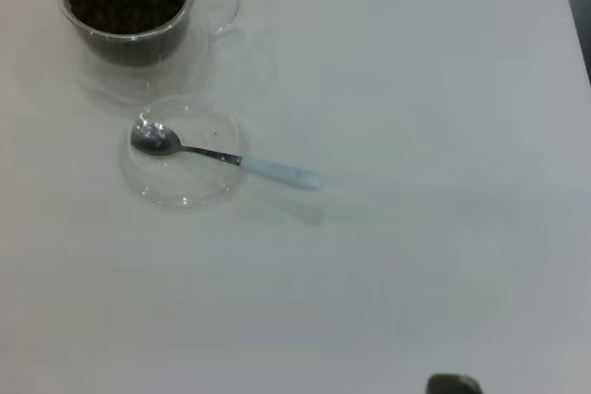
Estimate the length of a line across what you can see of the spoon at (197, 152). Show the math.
Real span ≈ 13.3 cm
Endpoints: (131, 131), (314, 189)
Span in pixels = sqrt((314 - 131)^2 + (189 - 131)^2) = 192 px
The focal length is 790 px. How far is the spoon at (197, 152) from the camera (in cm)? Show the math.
Distance from the camera = focal length * real span / span in pixels = 790 * 13.3 / 192 = 54.7 cm
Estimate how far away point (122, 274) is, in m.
0.50
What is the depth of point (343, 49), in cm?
60.8
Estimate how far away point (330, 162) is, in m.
0.56
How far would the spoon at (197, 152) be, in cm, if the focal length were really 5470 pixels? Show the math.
Distance from the camera = focal length * real span / span in pixels = 5470 * 13.3 / 192 = 378.9 cm
